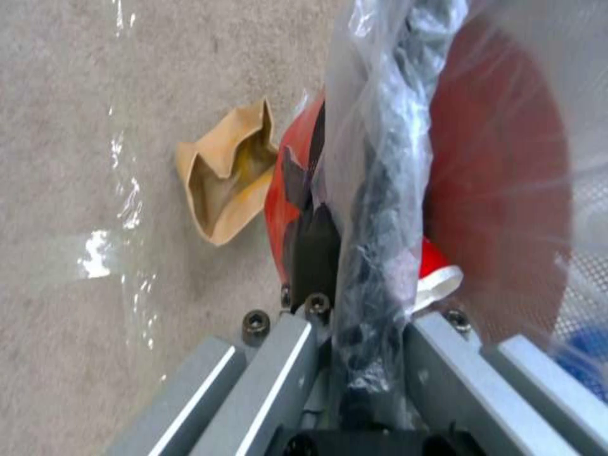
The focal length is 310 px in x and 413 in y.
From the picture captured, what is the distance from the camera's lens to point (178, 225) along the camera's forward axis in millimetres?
415

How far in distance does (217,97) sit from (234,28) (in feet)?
0.284

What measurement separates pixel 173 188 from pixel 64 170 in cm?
12.4

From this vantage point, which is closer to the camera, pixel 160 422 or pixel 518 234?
pixel 160 422

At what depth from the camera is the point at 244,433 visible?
6.3 cm

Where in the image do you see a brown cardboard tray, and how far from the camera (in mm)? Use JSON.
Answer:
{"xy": [225, 171], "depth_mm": 396}

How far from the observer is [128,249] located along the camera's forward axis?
39.3 centimetres

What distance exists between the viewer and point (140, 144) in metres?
0.406

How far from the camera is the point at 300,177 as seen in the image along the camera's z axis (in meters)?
0.138

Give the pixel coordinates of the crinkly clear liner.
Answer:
[379,189]

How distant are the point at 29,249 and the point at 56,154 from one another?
0.294 feet

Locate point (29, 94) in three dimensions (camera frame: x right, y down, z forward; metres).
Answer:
(-0.330, -0.118, 0.368)

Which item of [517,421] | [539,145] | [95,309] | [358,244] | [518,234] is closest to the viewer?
[517,421]

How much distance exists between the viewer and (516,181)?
20.0 centimetres

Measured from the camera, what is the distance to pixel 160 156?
0.414 m

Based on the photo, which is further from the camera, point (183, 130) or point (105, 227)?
point (183, 130)

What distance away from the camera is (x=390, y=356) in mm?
89

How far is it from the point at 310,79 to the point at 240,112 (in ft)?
0.434

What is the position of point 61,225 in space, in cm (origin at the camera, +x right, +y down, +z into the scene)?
(-29.3, 0.0, 36.9)
